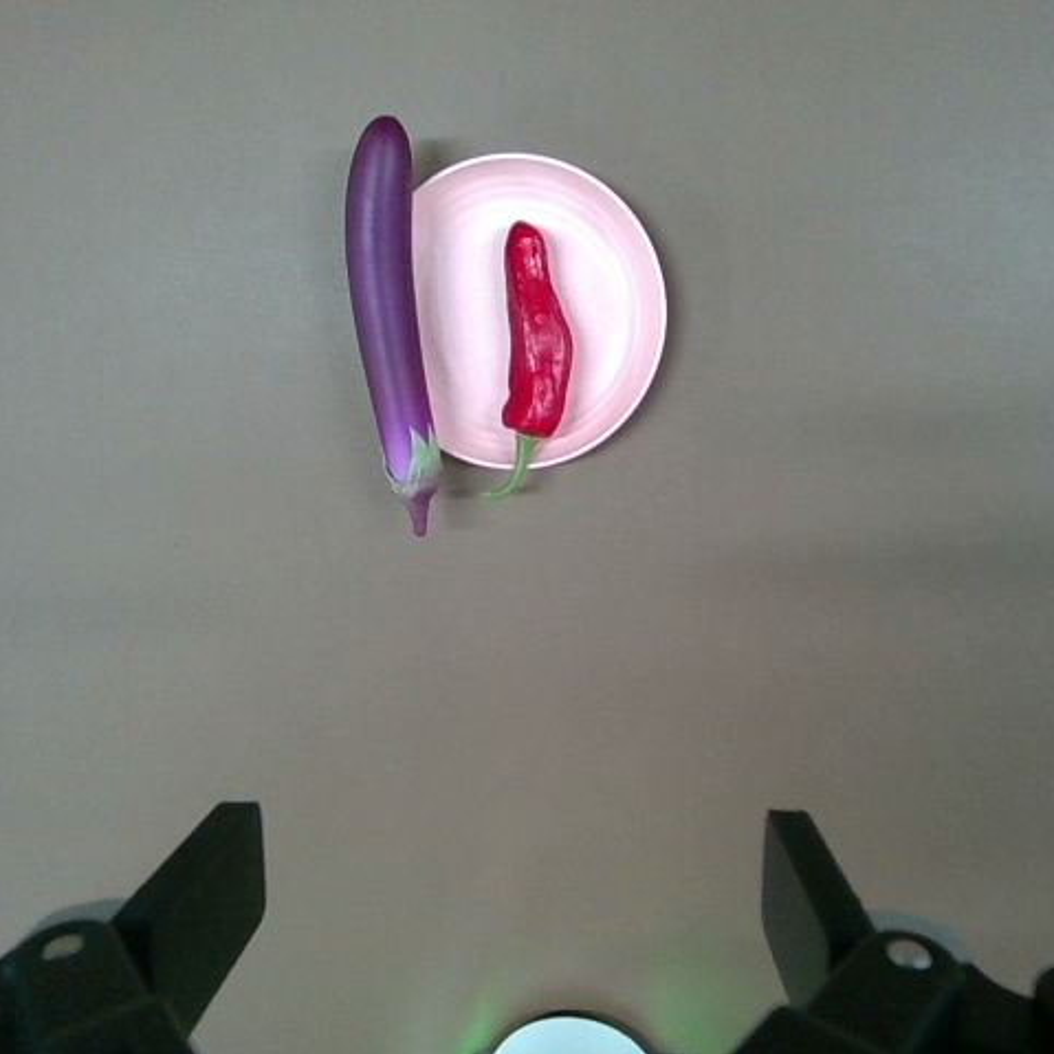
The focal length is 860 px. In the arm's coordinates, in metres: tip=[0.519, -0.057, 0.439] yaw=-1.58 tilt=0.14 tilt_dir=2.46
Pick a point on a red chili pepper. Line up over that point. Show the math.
Red chili pepper: at (540, 368)
Spot straight below the gripper: (608, 502)
Error right in the picture: about -0.042 m
Error up in the picture: about 0.094 m
Picture right, in the arm's axes = (cos(yaw), sin(yaw)) = (cos(-1.58), sin(-1.58)) = (-0.009, -1.000)
Picture up, in the arm's axes = (-sin(yaw), cos(yaw)) = (1.000, -0.009)
Move = error right * picture right + error up * picture up = -0.042 * (-0.009, -1.000) + 0.094 * (1.000, -0.009) = (0.094, 0.041) m
Goal = tip + move = (0.519, -0.057) + (0.094, 0.041) = (0.613, -0.016) m
Length of the move = sqrt(0.094^2 + 0.041^2) = 0.103 m
Lined up before moving (within 0.02 m)? 0.103 >= 0.02, so no
